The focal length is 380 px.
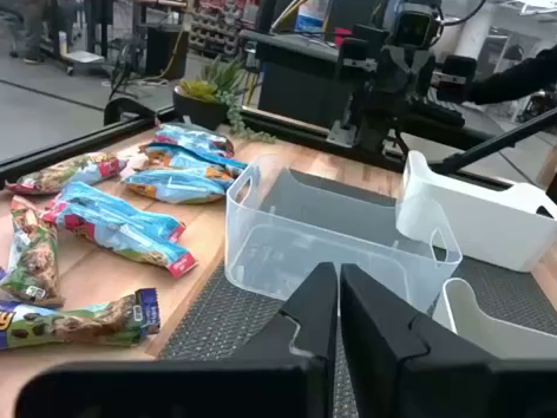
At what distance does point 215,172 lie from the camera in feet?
1.654

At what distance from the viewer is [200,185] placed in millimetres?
473

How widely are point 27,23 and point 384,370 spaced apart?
4.534 m

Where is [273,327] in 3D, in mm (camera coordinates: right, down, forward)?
(-1, 21, 68)

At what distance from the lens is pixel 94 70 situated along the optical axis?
325.3 centimetres

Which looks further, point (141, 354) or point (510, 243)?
point (510, 243)

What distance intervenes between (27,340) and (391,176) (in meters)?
0.697

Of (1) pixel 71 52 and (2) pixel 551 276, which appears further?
(1) pixel 71 52

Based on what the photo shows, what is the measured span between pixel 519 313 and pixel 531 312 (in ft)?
0.071

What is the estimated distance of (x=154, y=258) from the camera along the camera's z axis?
351mm

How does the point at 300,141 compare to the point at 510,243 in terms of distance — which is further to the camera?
the point at 300,141

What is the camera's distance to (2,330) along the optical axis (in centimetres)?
24.9

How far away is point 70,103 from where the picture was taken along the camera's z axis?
253.3 centimetres

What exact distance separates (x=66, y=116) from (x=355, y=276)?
2.659m

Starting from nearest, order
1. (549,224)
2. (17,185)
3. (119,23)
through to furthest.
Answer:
(17,185), (549,224), (119,23)

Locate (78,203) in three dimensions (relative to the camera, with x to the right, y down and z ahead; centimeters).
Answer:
(-19.1, -0.5, 37.6)

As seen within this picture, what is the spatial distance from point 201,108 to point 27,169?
391 mm

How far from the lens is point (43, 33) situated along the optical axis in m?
3.560

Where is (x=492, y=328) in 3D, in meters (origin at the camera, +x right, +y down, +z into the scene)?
(0.180, 0.101, 0.308)

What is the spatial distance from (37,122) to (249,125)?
1.869m

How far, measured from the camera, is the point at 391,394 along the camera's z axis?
0.061 m

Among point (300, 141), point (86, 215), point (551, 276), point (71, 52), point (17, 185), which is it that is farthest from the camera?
point (71, 52)

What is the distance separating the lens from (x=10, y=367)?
0.253m
